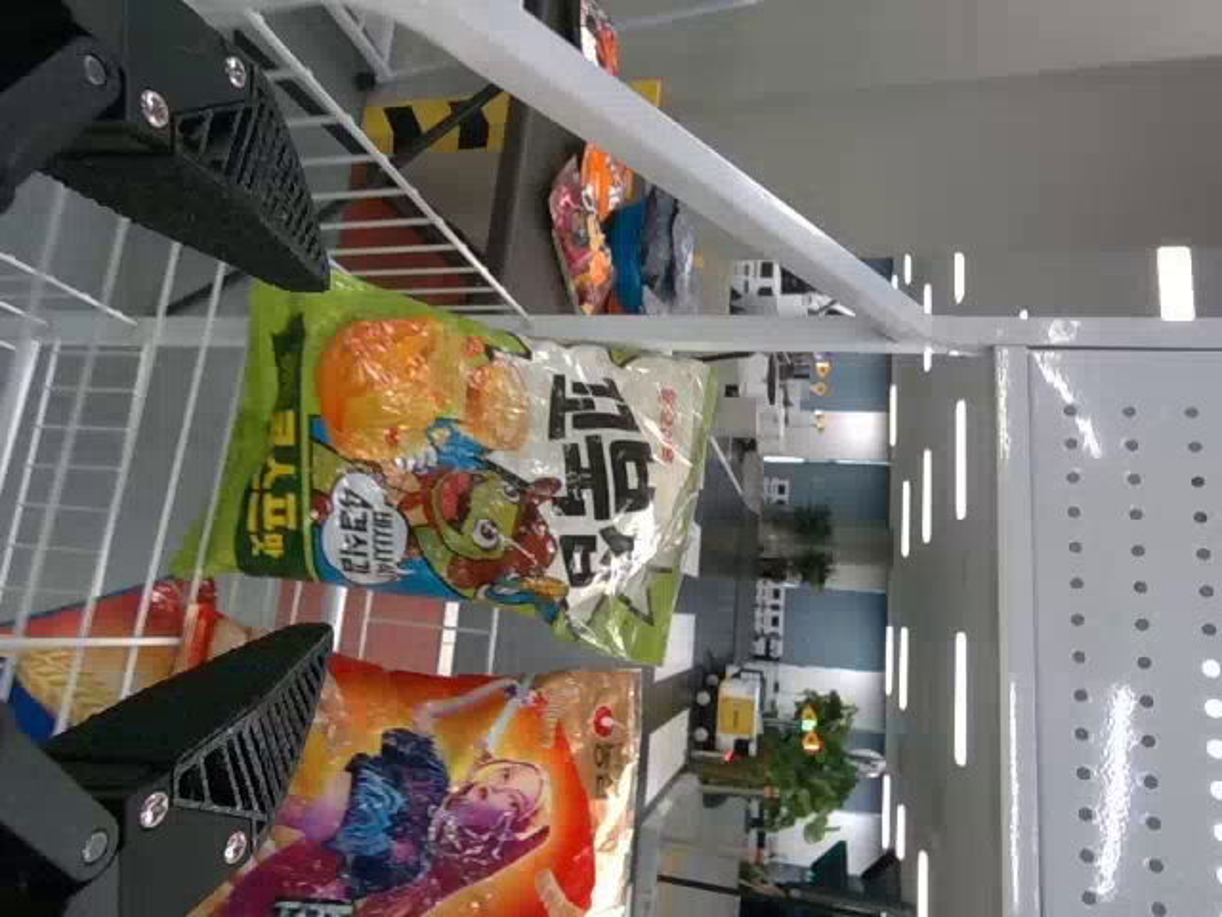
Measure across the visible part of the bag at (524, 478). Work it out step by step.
Physical size ≈ 22.6 cm
Opposite edges: (236, 418), (692, 514)
Apparent size = √((692 - 236)² + (514 - 418)²) = 466 px
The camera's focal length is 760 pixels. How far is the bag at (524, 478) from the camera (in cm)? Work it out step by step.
Distance = focal length × physical size / apparent size = 760 × 22.6 / 466 = 36.9 cm
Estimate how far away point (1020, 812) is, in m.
0.316
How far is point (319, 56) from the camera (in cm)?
181.6
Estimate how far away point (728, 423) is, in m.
7.494
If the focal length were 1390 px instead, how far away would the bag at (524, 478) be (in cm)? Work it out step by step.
Distance = focal length × physical size / apparent size = 1390 × 22.6 / 466 = 67.4 cm
